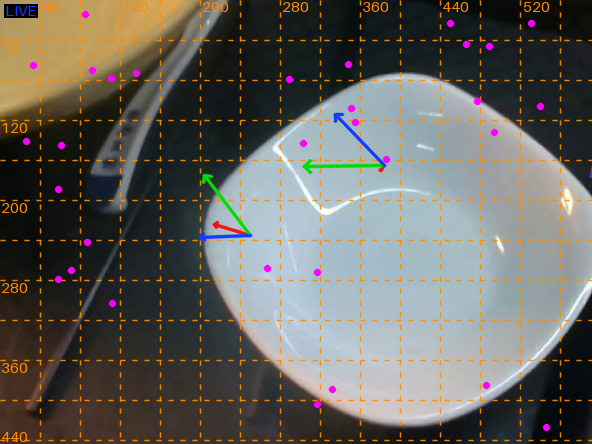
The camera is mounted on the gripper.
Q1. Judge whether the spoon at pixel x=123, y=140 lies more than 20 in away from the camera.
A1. no

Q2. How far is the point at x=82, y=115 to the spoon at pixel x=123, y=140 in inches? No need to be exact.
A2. about 1 in

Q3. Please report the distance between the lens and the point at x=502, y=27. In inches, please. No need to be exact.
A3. about 14 in

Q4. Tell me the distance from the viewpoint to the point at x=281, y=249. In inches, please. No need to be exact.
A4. about 11 in

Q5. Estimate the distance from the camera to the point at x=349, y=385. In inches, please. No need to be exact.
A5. about 10 in

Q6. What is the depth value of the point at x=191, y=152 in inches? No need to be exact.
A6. about 13 in

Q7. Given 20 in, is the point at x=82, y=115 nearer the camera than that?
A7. yes

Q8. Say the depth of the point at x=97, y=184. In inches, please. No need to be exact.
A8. about 12 in

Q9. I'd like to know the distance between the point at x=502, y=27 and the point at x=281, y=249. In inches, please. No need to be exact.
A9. about 6 in

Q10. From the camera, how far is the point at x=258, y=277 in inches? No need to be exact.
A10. about 11 in

